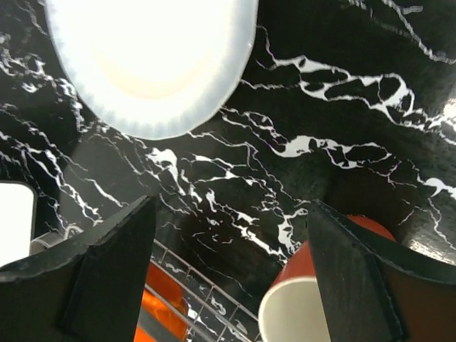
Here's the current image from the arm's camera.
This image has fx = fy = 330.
Q: Is the gripper currently to the right of the white plate at <152, 31>, so that it must move left? Return a boolean.
A: True
Q: Determine whether the orange mug at <293, 331> is positioned to the right of the gripper in the frame. Return a boolean.
A: True
Q: How far should the end effector advance along its axis to be level with the white plate at <152, 31>? [metres]
A: 0.186 m.
Q: How much lateral travel brings the tool tip in line with the dish rack at <224, 329>? [metres]
A: 0.007 m to the left.
Q: Along the gripper's pointing direction, would the dish rack at <224, 329> lie beyond a 0.03 m advance? Return a boolean.
A: False
